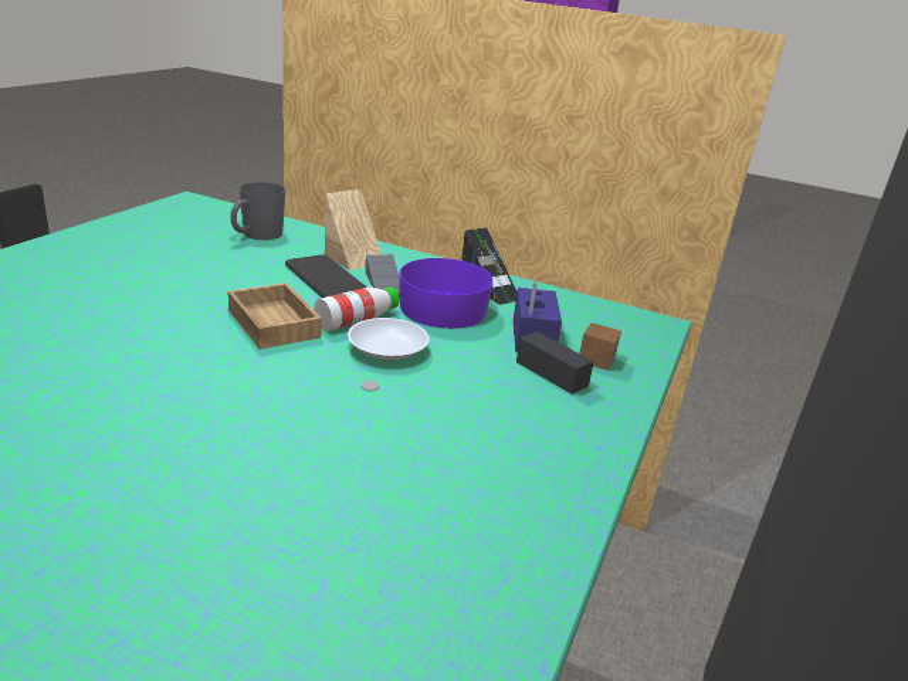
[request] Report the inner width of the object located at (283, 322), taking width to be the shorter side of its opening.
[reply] Around 7.1 centimeters
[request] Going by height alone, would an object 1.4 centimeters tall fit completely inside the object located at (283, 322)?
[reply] Yes
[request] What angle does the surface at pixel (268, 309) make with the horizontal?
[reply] Around 1°
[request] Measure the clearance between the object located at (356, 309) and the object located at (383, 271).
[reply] Around 4.9 centimeters
